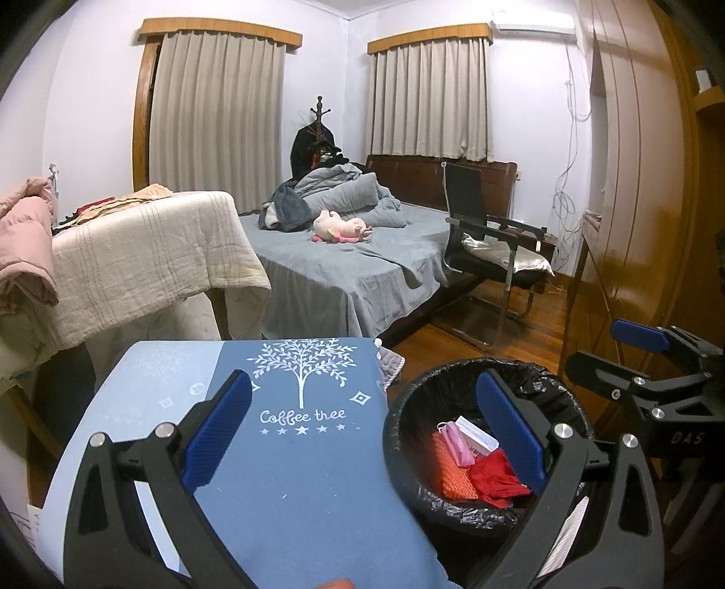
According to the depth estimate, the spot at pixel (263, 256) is 1.3 m from the camera.
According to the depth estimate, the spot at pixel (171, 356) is 0.5 m from the camera.
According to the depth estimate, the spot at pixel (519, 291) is 2.1 m from the camera.
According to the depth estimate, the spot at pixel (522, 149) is 2.0 m from the camera.
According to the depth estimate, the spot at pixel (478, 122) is 2.1 m from the camera.
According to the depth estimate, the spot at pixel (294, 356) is 0.5 m from the camera.
